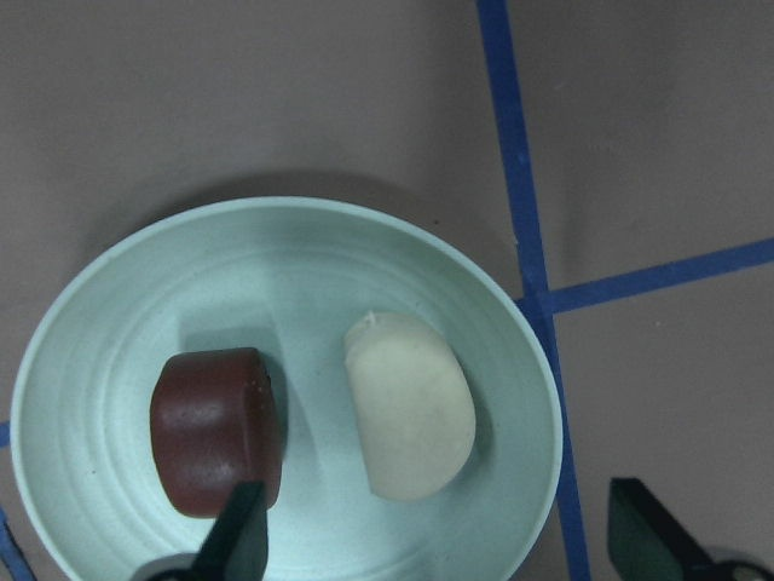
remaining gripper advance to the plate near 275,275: 5 cm.
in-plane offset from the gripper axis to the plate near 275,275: 6 cm left and 6 cm up.
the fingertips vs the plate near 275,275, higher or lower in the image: Lower.
